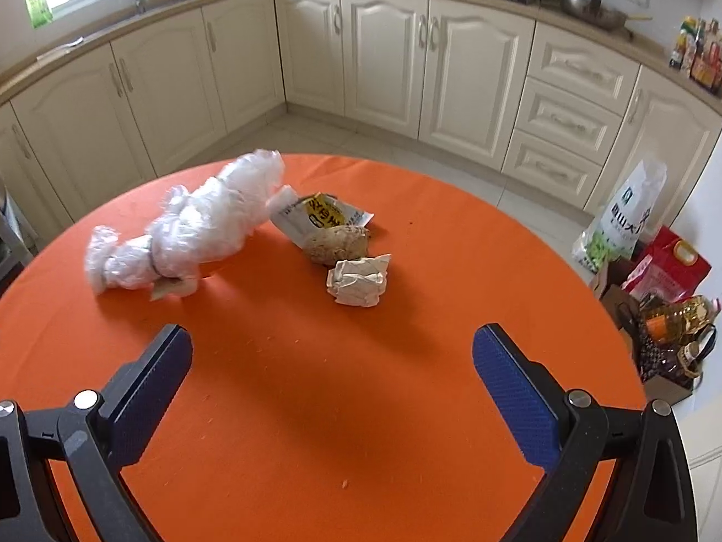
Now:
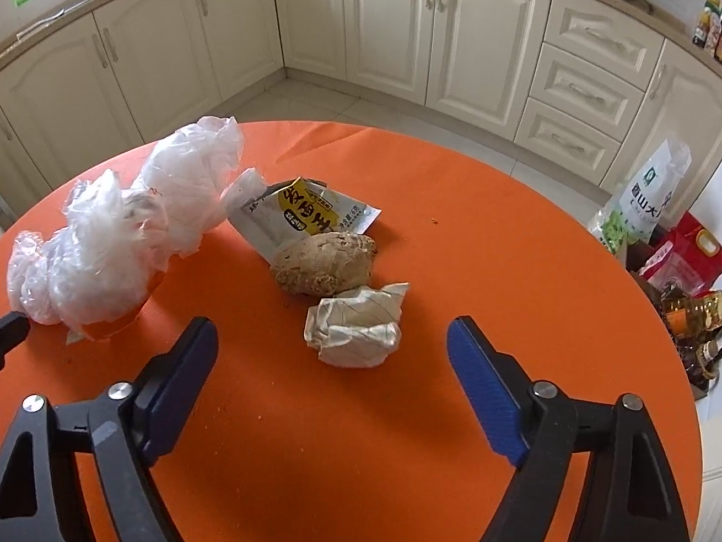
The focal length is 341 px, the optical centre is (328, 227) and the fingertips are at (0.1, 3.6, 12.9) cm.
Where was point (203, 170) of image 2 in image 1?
[258, 180]
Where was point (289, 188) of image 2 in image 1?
[312, 199]
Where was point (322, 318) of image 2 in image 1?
[338, 272]
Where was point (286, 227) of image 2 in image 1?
[310, 226]
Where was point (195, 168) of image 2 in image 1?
[253, 179]
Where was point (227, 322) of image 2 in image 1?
[272, 284]
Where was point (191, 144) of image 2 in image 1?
[254, 167]
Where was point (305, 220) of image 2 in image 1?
[323, 220]
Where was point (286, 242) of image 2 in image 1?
[312, 233]
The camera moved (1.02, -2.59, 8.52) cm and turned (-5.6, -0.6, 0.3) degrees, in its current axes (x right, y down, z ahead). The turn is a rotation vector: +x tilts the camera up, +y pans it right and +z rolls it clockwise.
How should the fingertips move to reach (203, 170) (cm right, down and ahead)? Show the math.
Match in image 1: (258, 180)
Lens distortion: too large to triangulate
Estimated depth ~ 13.9 cm
Right of the camera ~ -5.4 cm
Down from the camera ~ -2.5 cm
From the fingertips = (right, down, depth) - fingertips = (-5.4, -2.5, 13.9) - (0.1, 3.6, 12.9) = (-5.5, -6.1, 1.0) cm
Would closing now pinch that exact spot? no
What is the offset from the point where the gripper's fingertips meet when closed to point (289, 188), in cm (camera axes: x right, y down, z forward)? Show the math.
Match in image 1: (312, 199)
Lens distortion: small
Corrected for the turn = (312, 199) rotated by (5.6, 0.6, -0.3) degrees = (315, 165)
Shift in x = 315 - 289 = 26 px
Pixels from centre = 315 - 328 = -13 px
Depth = (focal length * move right - pixels from centre * move ahead) / shift = (341 * 1.02 - (-13) * 8.52) / 26 = (347.82 - (-110.76)) / 26 = 458.58 / 26 = 17.6 cm
Right of the camera = (x - centre x) * depth / focal length = (289 - 328) * 17.6 / 341 = -2.0 cm
Down from the camera = (y - centre y) * depth / focal length = (188 - 227) * 17.6 / 341 = -2.0 cm
From the fingertips = (right, down, depth) - fingertips = (-2.0, -2.0, 17.6) - (0.1, 3.6, 12.9) = (-2.1, -5.6, 4.7) cm
Would closing now pinch that exact spot? no
